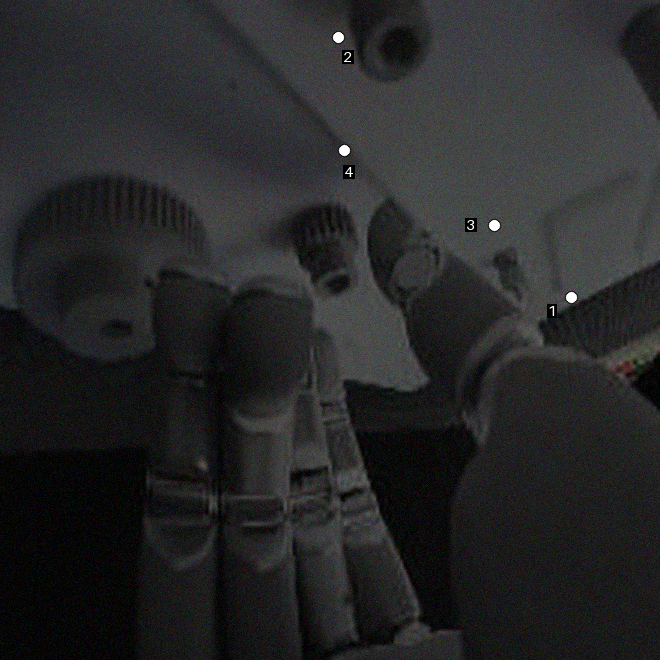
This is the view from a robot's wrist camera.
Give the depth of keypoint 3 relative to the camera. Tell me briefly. I'd say 16.7 cm.
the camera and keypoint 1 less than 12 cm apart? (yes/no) No.
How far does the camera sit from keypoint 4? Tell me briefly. 11.6 cm.
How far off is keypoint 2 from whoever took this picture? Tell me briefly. About 7.4 cm.
